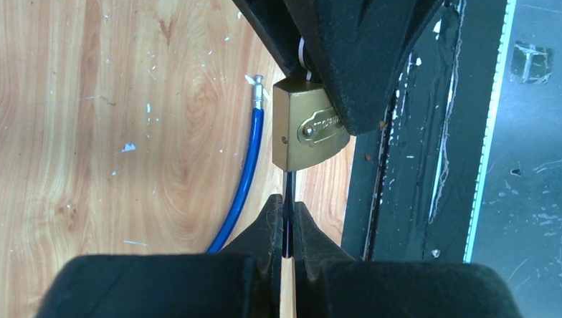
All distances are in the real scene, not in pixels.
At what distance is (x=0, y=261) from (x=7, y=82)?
16.3cm

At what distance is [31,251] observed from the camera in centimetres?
29.1

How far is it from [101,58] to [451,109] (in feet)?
1.19

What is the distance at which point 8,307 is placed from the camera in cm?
29.1

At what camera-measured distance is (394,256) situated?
1.142 feet

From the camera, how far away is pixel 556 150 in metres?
0.37

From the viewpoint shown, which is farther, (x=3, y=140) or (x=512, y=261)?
(x=512, y=261)

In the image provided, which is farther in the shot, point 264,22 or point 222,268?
point 264,22

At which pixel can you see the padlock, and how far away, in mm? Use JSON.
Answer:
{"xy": [307, 127], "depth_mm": 87}

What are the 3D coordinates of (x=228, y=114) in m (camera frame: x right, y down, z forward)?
(-0.052, -0.043, 0.310)

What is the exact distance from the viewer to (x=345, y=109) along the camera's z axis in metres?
0.08

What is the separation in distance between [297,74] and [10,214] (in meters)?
0.33

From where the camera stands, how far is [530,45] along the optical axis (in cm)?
35.5

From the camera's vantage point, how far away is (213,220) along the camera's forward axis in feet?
1.03

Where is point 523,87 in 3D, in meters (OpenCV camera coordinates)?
(0.287, -0.084, 0.357)

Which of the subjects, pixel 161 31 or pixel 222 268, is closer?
pixel 222 268

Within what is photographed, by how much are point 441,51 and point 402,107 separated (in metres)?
0.08

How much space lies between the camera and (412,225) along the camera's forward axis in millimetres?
348
